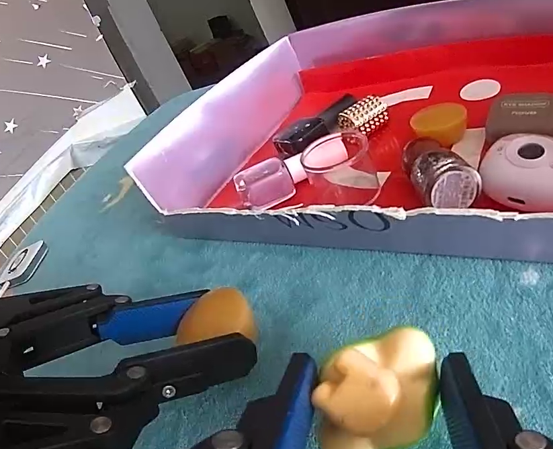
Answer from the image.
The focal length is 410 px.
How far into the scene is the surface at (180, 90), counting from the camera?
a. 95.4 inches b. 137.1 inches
a.
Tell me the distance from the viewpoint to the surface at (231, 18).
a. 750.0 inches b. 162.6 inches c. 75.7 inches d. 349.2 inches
b.
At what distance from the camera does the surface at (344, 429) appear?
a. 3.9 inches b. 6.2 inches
a.
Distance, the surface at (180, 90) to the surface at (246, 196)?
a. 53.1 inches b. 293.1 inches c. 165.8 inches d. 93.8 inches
d.
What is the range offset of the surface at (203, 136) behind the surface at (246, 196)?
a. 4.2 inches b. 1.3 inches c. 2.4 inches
c.
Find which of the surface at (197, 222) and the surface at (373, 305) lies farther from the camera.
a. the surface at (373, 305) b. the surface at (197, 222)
b.
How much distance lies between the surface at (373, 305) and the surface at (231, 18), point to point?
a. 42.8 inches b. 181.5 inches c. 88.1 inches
b.
